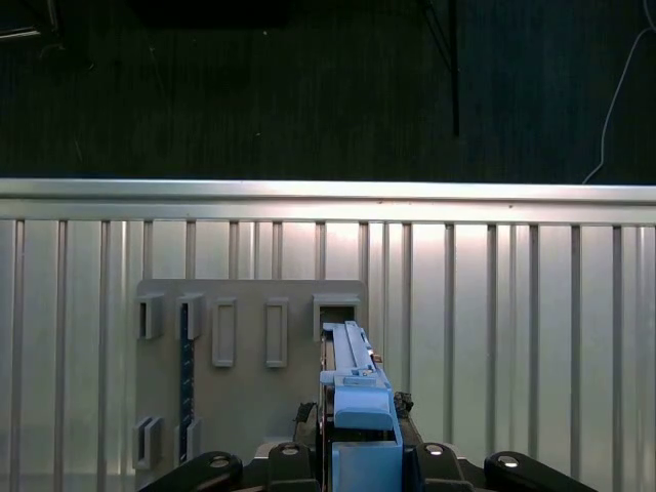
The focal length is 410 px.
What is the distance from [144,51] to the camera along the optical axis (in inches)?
46.57

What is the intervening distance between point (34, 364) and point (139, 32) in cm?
114.6

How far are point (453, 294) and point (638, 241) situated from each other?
0.182 metres

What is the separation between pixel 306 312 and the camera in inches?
14.19

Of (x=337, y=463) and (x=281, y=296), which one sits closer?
(x=337, y=463)

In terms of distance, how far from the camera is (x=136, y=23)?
46.65 inches

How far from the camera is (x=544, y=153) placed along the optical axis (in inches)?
47.21

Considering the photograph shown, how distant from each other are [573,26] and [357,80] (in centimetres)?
69.0

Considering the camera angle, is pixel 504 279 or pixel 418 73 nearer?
pixel 504 279

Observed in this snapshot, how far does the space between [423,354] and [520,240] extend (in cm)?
13.8

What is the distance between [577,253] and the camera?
1.234 feet

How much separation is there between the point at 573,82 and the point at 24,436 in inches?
58.61

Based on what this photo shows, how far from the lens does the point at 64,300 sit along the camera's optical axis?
1.204 ft

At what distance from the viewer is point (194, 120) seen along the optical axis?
3.865 ft

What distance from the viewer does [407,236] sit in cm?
37.6

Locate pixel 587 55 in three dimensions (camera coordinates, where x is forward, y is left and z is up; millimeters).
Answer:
(1220, -790, 594)

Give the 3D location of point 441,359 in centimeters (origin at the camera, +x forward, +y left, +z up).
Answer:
(37.2, -10.4, -10.0)

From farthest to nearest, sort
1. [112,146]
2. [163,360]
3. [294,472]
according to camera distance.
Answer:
[112,146], [163,360], [294,472]

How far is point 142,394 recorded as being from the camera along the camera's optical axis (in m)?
0.360

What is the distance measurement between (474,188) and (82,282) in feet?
1.213

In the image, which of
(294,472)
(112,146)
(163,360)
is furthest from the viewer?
(112,146)

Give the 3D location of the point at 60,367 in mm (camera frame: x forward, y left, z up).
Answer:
(366, 244, -107)

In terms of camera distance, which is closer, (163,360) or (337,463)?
(337,463)
